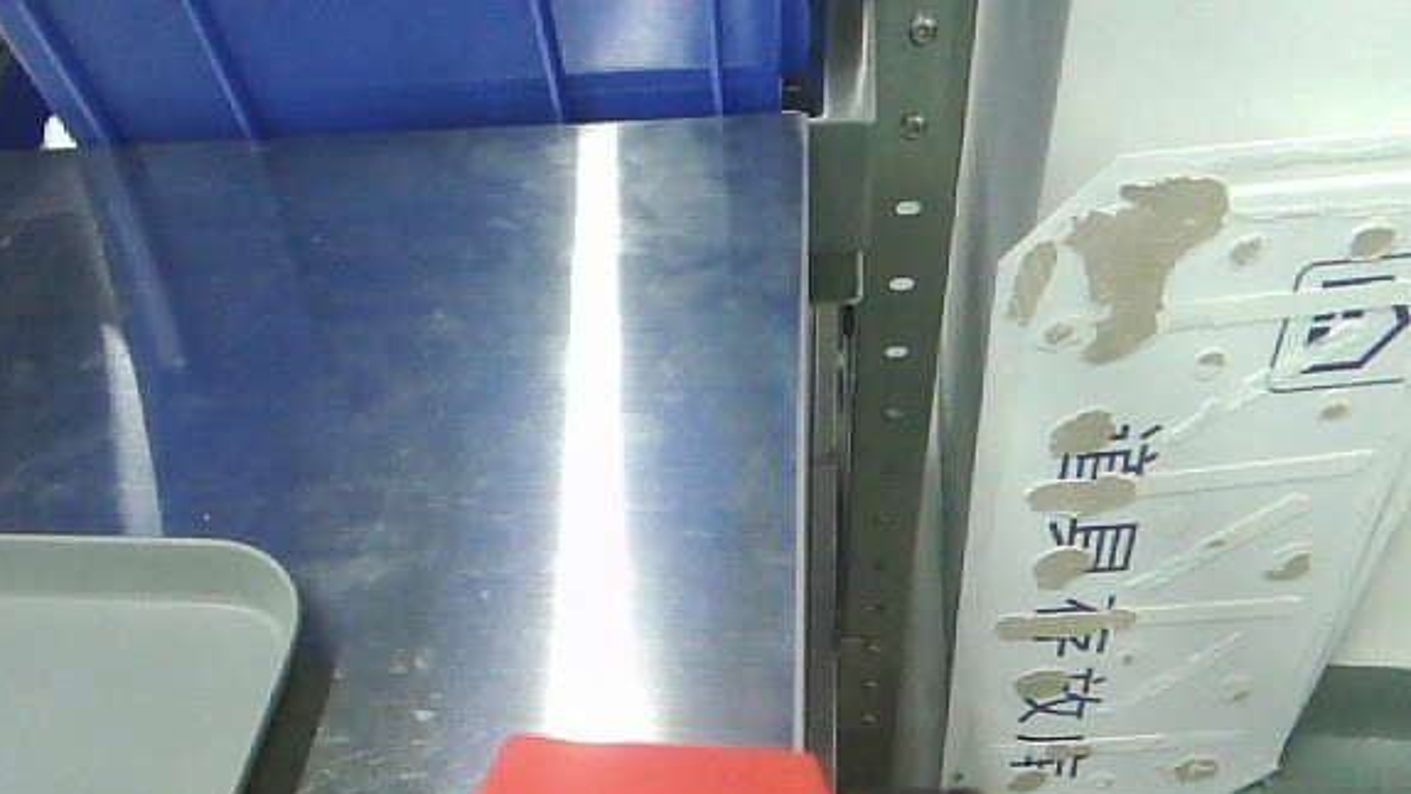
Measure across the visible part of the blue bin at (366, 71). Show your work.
True span ≈ 32.3 cm
Opposite edges: (28, 71), (797, 71)
Span in pixels = 797 − 28 = 769 px
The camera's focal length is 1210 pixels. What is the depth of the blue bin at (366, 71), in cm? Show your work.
Distance from the camera = focal length × true span ÷ span in pixels = 1210 × 32.3 ÷ 769 = 50.8 cm
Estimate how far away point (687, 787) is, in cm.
11.5
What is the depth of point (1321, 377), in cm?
80.5
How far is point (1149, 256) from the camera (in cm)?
74.4
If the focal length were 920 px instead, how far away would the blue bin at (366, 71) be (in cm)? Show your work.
Distance from the camera = focal length × true span ÷ span in pixels = 920 × 32.3 ÷ 769 = 38.6 cm
